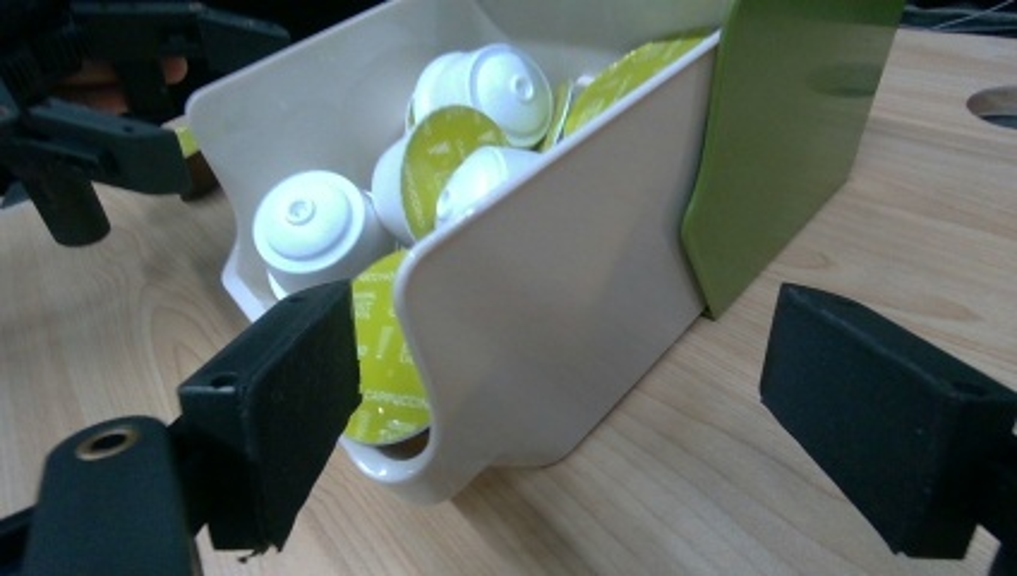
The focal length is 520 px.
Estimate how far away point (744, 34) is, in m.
0.125
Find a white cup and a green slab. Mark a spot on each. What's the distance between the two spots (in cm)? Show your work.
White cup: pixel (322, 238), depth ≈ 15.9 cm
Green slab: pixel (802, 51), depth ≈ 15.2 cm
Gap across the image ≈ 15.3 cm
Depth gap = 15.9 - 15.2 = 0.7 cm
Straight-line distance = √(gap across the image² + depth gap²) = √(15.3² + 0.7²) = 15.3 cm
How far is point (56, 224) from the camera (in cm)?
24.0
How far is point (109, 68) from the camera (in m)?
0.217
